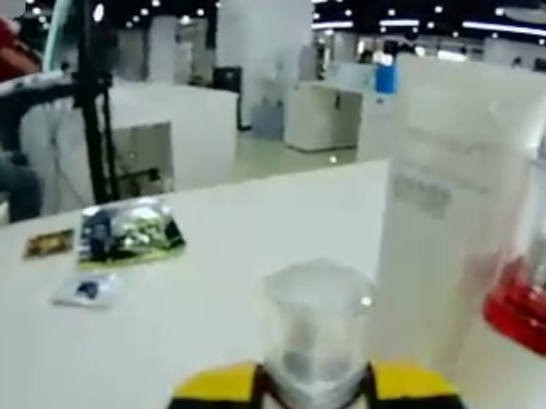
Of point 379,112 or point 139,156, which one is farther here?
point 379,112

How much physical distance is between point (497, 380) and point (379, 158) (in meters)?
2.867

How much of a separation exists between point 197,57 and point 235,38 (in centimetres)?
106.9

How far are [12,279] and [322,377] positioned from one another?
33.8 centimetres

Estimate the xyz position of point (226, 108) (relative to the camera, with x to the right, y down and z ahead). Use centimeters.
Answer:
(-26.7, -53.7, 196.2)

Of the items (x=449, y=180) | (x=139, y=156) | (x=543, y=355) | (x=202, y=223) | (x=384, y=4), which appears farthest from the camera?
(x=384, y=4)

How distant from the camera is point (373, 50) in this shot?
188.16 inches

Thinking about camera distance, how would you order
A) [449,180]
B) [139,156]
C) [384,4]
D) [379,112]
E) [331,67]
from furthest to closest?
[384,4] → [331,67] → [379,112] → [139,156] → [449,180]

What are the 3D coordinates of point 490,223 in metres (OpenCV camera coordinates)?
(0.065, 0.006, 0.094)

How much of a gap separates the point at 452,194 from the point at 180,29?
224.75 inches

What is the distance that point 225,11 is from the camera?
14.445 ft

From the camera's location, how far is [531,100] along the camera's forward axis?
0.263ft

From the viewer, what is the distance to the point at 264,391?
99 mm

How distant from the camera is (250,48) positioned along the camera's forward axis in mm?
4172

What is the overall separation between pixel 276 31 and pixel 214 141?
2.936m

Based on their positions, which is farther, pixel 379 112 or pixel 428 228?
pixel 379 112

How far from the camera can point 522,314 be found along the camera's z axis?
7.5 centimetres

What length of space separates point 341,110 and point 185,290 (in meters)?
3.636

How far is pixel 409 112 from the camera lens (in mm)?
115

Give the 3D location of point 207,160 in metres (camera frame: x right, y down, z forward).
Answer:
(-0.372, -0.251, 2.011)

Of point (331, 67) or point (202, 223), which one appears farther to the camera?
point (331, 67)

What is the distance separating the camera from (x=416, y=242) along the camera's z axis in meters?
0.115

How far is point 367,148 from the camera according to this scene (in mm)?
2889
